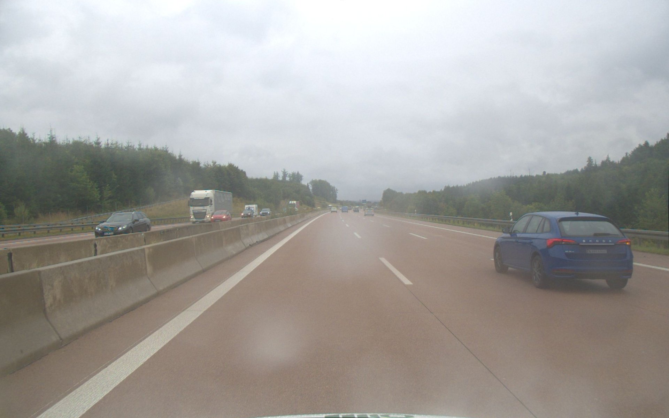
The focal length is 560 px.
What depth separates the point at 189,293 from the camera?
32.2 feet

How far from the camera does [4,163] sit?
66.2 metres

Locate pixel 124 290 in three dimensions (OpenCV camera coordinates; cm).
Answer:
(-317, 120, 829)

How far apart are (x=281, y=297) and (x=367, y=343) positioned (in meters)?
3.45

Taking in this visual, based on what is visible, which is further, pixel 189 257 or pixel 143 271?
pixel 189 257

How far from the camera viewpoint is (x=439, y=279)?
39.0 feet

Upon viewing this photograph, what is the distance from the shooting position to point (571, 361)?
5686mm

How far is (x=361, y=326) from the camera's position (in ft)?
23.7

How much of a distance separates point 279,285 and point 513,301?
14.4 ft

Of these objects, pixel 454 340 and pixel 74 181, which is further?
pixel 74 181

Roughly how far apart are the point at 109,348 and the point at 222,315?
6.72 feet

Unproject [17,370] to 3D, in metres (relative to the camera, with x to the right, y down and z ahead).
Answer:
(-2.87, 1.39, 5.00)

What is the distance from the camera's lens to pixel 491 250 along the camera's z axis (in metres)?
20.6

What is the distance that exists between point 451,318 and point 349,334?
1.78 metres

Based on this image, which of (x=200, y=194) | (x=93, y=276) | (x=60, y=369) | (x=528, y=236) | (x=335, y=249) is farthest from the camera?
(x=200, y=194)

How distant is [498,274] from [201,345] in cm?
862

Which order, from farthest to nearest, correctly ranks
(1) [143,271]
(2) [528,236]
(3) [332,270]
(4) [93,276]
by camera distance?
(3) [332,270]
(2) [528,236]
(1) [143,271]
(4) [93,276]

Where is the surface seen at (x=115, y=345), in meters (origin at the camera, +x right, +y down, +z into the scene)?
(-2.43, 1.44, 6.11)

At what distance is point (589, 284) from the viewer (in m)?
9.22

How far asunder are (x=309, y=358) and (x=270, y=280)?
6021 millimetres

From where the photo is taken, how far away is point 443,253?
744 inches

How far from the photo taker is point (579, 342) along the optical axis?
21.4ft
